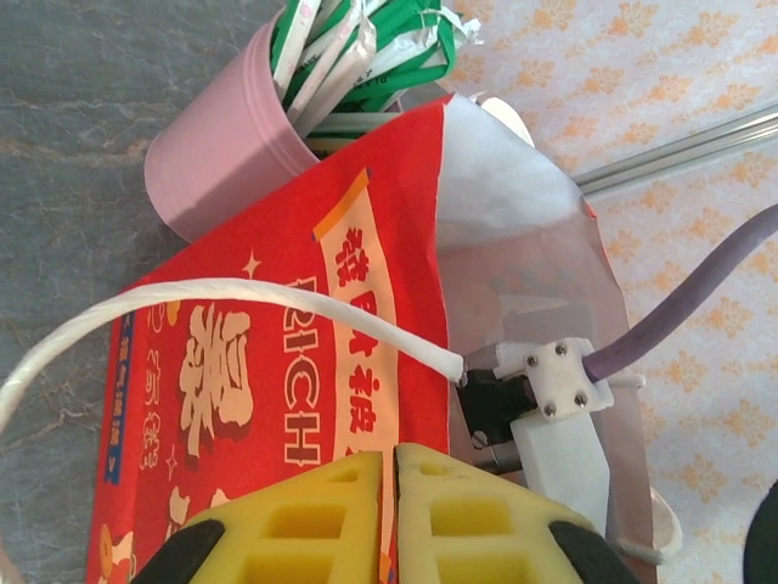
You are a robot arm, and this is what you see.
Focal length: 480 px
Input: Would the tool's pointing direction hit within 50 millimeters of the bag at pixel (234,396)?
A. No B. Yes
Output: A.
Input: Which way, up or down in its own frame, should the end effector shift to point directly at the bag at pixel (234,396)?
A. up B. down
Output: B.
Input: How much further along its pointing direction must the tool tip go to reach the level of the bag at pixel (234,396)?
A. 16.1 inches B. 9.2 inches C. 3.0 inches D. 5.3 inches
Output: C.
